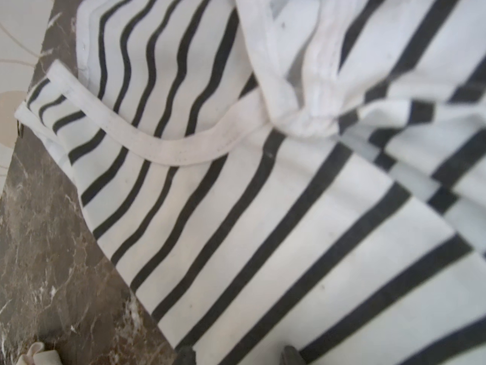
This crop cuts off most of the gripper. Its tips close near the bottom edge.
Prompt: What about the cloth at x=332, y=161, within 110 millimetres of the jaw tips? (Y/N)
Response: Y

